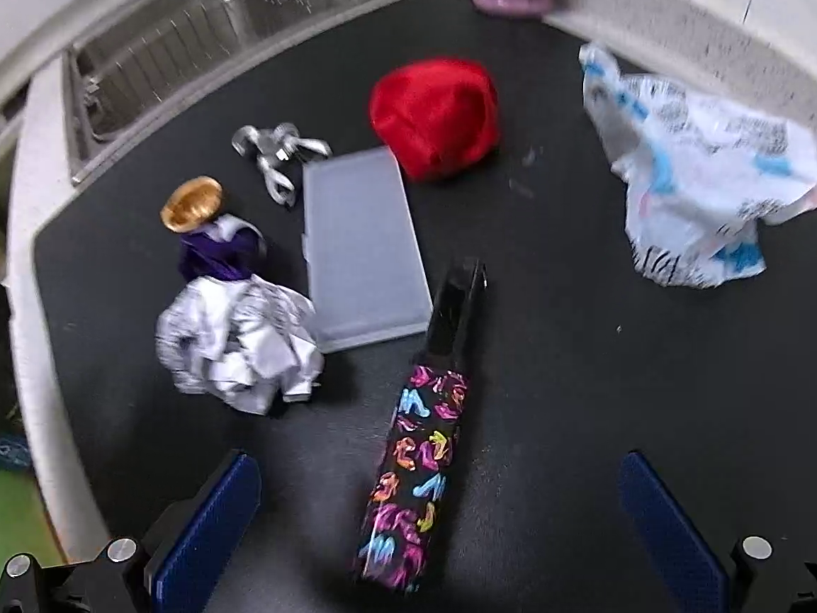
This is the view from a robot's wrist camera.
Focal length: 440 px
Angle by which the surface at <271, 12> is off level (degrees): 82°
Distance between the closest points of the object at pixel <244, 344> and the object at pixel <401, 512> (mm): 32 mm
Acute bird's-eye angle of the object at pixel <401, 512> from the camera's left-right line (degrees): 75°
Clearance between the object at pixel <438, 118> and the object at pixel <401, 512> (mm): 50 mm
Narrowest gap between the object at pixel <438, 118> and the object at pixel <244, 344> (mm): 82 mm
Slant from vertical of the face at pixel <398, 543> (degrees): 84°
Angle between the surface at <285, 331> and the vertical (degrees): 40°
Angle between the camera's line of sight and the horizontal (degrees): 60°
